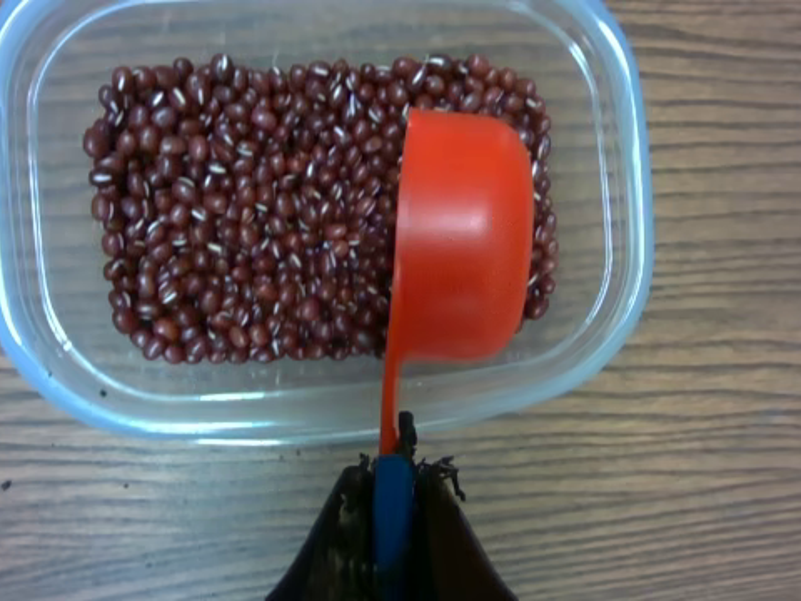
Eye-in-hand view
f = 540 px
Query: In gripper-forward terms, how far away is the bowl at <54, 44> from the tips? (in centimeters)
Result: 13.0 centimeters
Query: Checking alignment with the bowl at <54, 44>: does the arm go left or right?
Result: left
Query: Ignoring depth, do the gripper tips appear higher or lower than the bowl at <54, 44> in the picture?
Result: lower
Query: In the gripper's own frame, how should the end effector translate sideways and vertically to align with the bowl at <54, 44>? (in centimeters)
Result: 12.2 centimeters to the left / 7.4 centimeters up
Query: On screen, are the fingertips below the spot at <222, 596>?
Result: no
